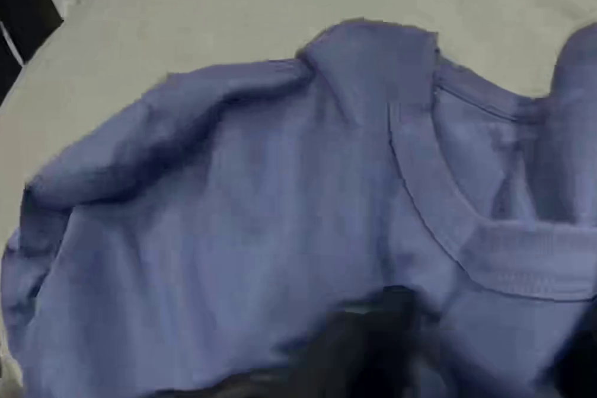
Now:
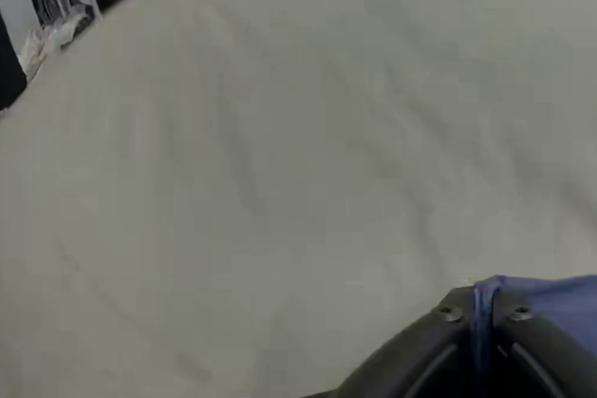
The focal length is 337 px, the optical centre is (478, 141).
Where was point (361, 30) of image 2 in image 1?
out of view
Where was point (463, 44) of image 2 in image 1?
out of view
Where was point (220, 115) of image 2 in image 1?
[314, 14]
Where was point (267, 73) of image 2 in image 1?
out of view
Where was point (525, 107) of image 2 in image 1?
out of view
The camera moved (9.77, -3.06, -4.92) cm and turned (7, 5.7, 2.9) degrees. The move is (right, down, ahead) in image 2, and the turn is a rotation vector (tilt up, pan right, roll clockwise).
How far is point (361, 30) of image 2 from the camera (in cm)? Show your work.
Match in image 1: out of view, so can't triangulate
Depth ~ 35.4 cm
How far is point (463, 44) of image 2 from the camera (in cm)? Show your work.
Match in image 1: out of view, so can't triangulate
Depth ~ 34.5 cm
